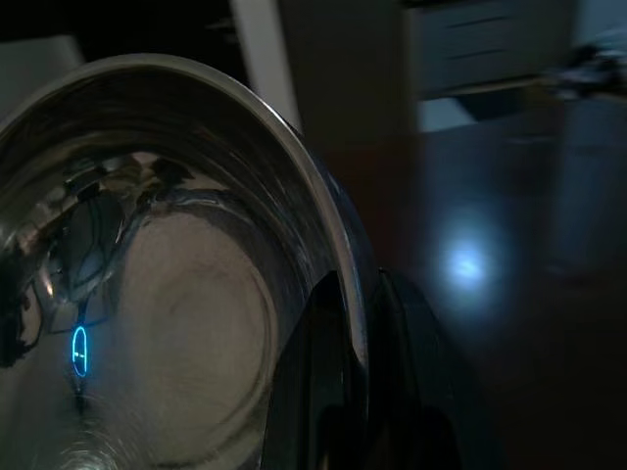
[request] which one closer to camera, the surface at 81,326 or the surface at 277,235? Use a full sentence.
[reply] When the surface at 81,326 and the surface at 277,235 are compared by distance to the camera, the closer is the surface at 277,235.
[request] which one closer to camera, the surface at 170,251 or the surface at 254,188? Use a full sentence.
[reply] When the surface at 170,251 and the surface at 254,188 are compared by distance to the camera, the closer is the surface at 254,188.
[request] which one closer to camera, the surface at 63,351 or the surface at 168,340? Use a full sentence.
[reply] When the surface at 63,351 and the surface at 168,340 are compared by distance to the camera, the closer is the surface at 168,340.
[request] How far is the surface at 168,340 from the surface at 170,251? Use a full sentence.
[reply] The surface at 168,340 and the surface at 170,251 are 33 millimetres apart.
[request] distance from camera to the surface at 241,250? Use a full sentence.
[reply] The z-distance from the camera to the surface at 241,250 is 132 millimetres.
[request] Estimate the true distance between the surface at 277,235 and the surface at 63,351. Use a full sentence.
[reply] The direct distance between the surface at 277,235 and the surface at 63,351 works out to 109 millimetres.
